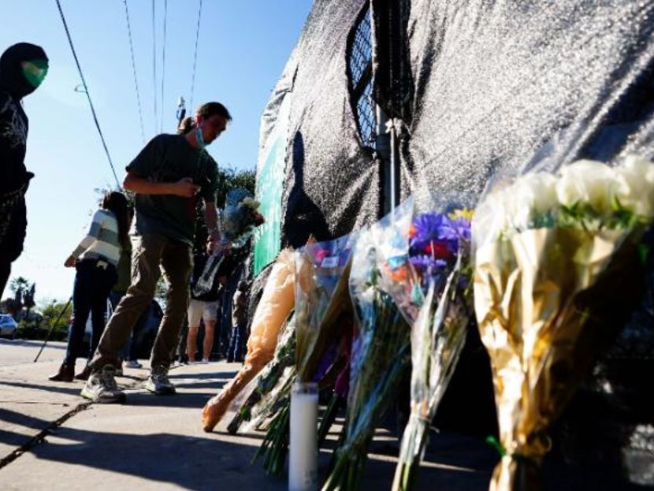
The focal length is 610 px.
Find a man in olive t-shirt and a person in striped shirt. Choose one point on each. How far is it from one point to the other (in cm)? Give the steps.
Man in olive t-shirt: pixel (162, 244), depth ~ 326.9 cm
Person in striped shirt: pixel (95, 277), depth ~ 432.9 cm
Difference across the image ~ 71.3 cm
Depth difference = 432.9 - 326.9 = 106.0 cm
Distance = sqrt(difference across the image**2 + depth difference**2) = sqrt(71.3**2 + 106.0**2) = 127.7 cm
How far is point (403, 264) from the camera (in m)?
1.578
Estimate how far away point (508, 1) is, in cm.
200.6
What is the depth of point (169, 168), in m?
3.322
